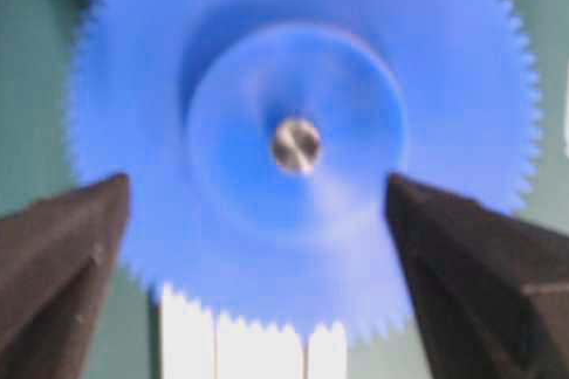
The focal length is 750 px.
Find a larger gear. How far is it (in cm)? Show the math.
Position in the image: (324, 12)
Edges: (74, 75), (534, 143)
Size in the image = √((534 − 74)² + (143 − 75)²) = 465 px
Real size ≈ 12.4 cm
Depth = focal length × real size ÷ size in the image = 750 × 12.4 ÷ 465 = 20.0 cm
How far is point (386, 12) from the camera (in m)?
0.19
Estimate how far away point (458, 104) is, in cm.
19.5
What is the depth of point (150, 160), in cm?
20.3
